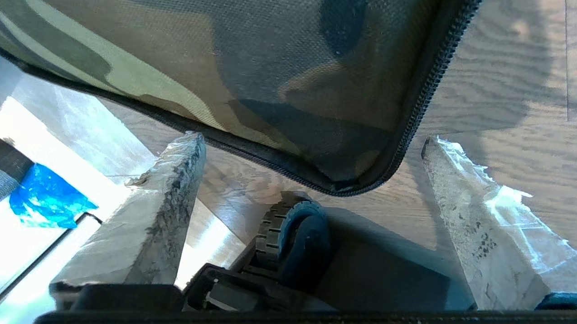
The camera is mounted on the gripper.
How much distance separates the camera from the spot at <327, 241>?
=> 21.2 in, roughly.
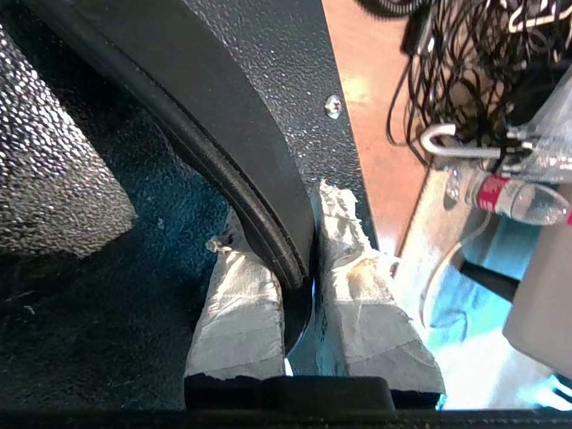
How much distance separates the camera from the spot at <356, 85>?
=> 21.3 in, roughly.
